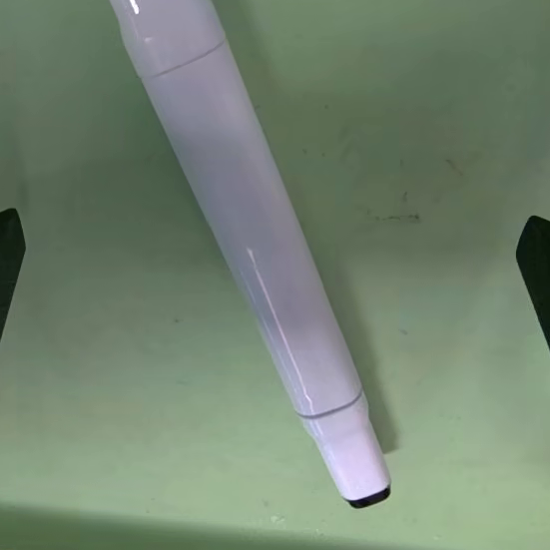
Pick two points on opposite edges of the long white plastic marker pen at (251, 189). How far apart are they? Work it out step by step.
Actual size ~ 1.5 cm
Endpoints: (202, 211), (280, 178)
Size in the image = sqrt((280 - 202)**2 + (211 - 178)**2) = 85 px
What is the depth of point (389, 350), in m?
0.15
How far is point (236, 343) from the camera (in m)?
0.15
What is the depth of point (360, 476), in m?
0.15
